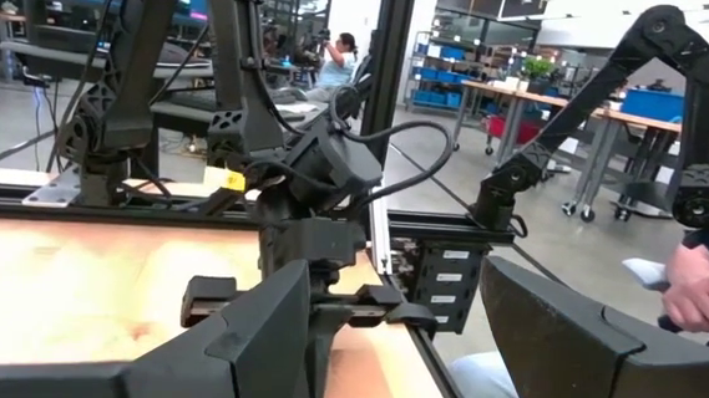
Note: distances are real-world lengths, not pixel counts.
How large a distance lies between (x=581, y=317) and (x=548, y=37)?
5677 mm

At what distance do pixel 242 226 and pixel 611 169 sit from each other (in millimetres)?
3775

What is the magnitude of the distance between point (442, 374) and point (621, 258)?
3.038 m

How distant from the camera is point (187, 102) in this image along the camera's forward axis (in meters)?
0.994

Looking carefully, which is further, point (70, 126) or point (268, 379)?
point (70, 126)

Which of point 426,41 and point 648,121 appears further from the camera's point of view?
point 426,41

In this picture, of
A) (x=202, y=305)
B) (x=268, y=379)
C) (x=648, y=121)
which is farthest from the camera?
(x=648, y=121)

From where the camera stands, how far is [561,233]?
3066 millimetres

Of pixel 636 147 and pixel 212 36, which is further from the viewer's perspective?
pixel 636 147

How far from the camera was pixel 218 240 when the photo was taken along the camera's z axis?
1.752 ft

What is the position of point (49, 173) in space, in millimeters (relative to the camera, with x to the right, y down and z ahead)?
(-472, -39, 618)

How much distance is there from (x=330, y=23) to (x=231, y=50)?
478.4 centimetres

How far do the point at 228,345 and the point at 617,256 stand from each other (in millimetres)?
3360

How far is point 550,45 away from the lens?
4877mm

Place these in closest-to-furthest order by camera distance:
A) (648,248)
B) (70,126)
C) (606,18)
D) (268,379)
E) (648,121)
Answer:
(268,379)
(70,126)
(648,121)
(648,248)
(606,18)

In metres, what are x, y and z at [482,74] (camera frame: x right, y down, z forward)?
(1.608, -1.570, 5.053)

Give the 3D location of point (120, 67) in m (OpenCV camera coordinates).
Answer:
(-0.269, -0.151, 0.459)

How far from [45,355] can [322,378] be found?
0.220 meters

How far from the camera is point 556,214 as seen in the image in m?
3.481

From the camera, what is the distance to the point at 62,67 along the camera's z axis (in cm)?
101.4

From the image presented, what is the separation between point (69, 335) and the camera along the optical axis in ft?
1.109

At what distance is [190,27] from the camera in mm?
1412

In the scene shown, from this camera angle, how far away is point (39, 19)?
1.006 meters
